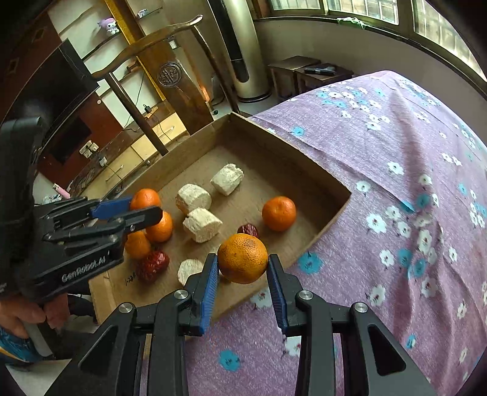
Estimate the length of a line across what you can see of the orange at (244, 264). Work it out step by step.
Actual size ≈ 3.3 cm
Opposite edges: (231, 235), (253, 282)
Size in pixels = √((253 - 231)² + (282 - 235)²) = 52 px
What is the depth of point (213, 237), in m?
0.198
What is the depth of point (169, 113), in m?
1.347
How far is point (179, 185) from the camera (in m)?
0.249
